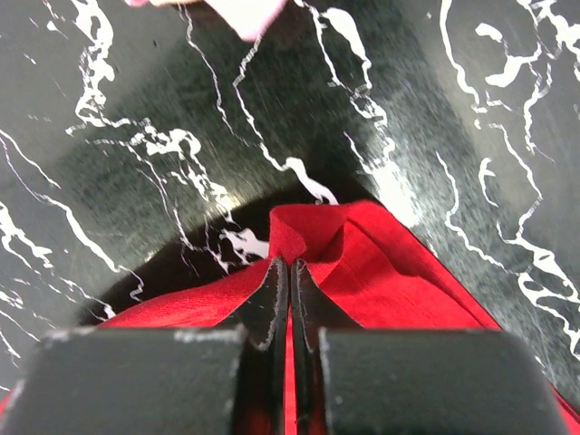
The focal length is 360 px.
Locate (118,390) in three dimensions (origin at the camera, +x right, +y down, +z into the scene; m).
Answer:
(-0.015, 0.015, 0.031)

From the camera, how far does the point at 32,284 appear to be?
24.7cm

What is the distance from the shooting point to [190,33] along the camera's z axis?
0.173 m

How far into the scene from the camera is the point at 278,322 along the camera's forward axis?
0.272ft

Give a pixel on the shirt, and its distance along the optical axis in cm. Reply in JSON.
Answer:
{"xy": [391, 273], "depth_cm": 20.5}

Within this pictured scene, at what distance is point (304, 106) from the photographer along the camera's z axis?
0.596ft

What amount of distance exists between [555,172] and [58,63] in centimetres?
26.7

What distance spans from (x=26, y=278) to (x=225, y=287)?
146mm

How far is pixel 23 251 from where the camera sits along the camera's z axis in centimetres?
23.6

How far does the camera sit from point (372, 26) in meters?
0.164

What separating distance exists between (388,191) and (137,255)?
0.529 feet

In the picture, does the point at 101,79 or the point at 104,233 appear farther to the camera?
the point at 104,233

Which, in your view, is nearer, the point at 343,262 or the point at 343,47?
the point at 343,47

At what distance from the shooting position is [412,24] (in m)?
0.162

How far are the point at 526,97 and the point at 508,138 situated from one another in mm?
20

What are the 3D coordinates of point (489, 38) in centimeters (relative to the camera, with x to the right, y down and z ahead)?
(9.0, -8.4, 16.2)

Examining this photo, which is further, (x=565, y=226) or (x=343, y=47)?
(x=565, y=226)

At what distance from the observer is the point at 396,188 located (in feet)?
0.637
